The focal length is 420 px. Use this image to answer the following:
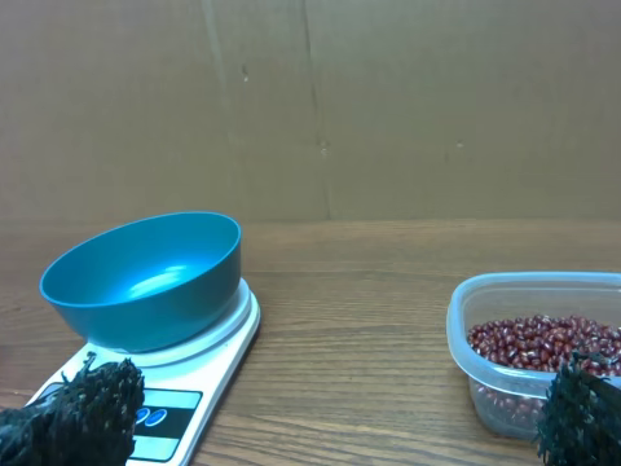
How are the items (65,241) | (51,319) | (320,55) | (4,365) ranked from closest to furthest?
(4,365)
(51,319)
(320,55)
(65,241)

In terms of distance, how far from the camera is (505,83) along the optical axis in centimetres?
49.7

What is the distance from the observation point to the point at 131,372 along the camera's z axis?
0.314 feet

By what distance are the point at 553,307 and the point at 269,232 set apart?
41.8cm

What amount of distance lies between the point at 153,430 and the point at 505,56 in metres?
0.526

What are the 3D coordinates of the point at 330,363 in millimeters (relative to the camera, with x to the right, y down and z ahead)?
(18, 114, 368)

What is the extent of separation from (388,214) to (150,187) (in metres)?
0.397

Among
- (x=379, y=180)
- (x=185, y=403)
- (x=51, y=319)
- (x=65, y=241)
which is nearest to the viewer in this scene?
(x=185, y=403)

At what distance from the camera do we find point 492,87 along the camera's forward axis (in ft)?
1.654

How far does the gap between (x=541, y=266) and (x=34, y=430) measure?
19.33 inches

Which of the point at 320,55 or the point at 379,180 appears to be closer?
the point at 320,55

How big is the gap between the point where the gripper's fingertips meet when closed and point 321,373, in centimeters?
27.8

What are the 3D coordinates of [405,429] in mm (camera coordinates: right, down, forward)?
(68, 140, 295)

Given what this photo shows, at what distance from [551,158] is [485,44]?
0.169 m

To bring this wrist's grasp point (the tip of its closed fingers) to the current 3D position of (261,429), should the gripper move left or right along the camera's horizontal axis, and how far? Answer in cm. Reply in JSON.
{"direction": "left", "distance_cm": 4.4}

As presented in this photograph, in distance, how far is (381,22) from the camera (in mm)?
511

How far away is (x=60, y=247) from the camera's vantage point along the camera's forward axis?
70.5 cm

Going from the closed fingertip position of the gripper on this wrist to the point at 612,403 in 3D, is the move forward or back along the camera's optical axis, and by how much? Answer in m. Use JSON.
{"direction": "back", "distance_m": 0.025}

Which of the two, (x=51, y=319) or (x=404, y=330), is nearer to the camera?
(x=404, y=330)

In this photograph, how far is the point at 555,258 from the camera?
46.3cm

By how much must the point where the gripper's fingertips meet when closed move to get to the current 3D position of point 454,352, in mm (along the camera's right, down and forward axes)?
(84, 42, 168)

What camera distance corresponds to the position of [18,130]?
2.462ft

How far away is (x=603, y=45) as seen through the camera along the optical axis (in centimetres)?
45.0

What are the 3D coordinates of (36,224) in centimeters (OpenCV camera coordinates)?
(-50.4, -1.6, 82.3)

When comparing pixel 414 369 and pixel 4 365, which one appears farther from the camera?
pixel 4 365

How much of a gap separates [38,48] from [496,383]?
76.7 cm

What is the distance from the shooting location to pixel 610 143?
0.490m
